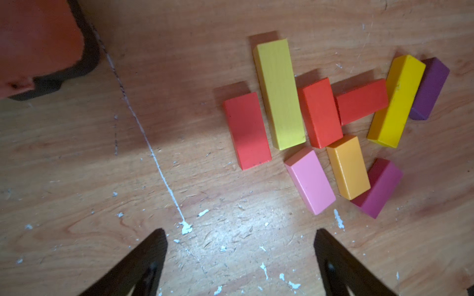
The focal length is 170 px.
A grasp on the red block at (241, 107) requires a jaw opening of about 30 millimetres.
